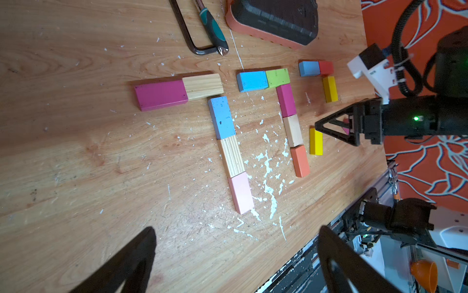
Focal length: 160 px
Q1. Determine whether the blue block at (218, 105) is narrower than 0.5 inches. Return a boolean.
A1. false

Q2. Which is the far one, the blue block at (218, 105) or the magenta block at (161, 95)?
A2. blue block

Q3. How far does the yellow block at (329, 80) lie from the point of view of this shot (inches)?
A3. 16.3

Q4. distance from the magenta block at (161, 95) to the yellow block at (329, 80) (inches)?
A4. 15.6

